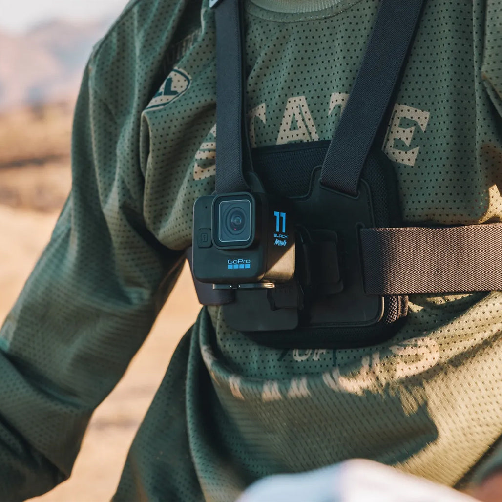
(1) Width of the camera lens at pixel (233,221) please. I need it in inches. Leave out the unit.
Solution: 1.1
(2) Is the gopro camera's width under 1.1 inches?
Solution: no
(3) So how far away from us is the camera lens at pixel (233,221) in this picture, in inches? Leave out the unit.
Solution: 29.0
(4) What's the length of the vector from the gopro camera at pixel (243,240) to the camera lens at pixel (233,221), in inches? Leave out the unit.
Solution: 0.5
